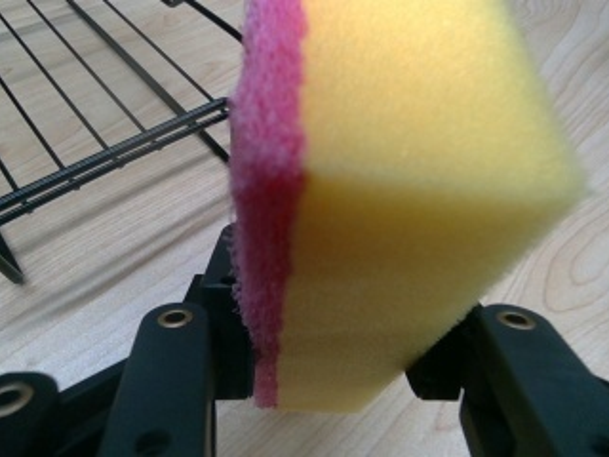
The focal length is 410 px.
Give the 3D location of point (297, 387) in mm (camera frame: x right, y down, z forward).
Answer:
(-2, 34, 87)

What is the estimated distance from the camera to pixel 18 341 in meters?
0.148

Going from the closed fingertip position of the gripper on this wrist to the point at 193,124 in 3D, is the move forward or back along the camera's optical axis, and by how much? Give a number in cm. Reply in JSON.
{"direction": "forward", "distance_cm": 5.4}

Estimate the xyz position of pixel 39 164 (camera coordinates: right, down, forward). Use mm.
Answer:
(-130, -31, 194)

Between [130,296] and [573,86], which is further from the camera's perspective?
[573,86]

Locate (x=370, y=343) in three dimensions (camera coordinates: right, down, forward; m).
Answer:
(0.010, 0.018, 0.067)

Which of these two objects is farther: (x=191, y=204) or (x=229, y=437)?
(x=191, y=204)

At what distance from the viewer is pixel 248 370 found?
0.260 ft

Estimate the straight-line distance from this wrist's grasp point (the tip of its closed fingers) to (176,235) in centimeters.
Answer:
9.1

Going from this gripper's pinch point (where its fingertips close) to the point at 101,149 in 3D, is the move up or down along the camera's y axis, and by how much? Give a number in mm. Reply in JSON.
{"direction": "up", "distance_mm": 48}

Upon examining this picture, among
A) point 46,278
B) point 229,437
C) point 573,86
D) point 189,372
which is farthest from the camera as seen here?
point 573,86

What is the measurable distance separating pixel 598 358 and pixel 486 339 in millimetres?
140

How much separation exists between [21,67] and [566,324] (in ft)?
1.024

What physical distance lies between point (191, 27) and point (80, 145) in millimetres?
122

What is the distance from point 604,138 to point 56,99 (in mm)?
317

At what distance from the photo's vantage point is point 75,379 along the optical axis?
14.3 centimetres

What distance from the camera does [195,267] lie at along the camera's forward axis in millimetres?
174

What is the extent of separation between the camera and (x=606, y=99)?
27.6cm

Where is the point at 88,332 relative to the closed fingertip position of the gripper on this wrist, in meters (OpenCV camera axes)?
(-0.086, 0.032, 0.039)

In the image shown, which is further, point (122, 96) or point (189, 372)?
point (122, 96)

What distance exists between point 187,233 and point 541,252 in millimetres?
165

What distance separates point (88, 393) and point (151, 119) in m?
0.189

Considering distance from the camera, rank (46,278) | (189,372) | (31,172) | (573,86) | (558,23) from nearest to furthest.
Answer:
(189,372)
(46,278)
(31,172)
(573,86)
(558,23)

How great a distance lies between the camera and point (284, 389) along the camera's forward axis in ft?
0.290

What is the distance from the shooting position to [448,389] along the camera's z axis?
0.272 ft

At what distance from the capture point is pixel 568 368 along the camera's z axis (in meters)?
0.063

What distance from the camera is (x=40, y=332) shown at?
0.495ft
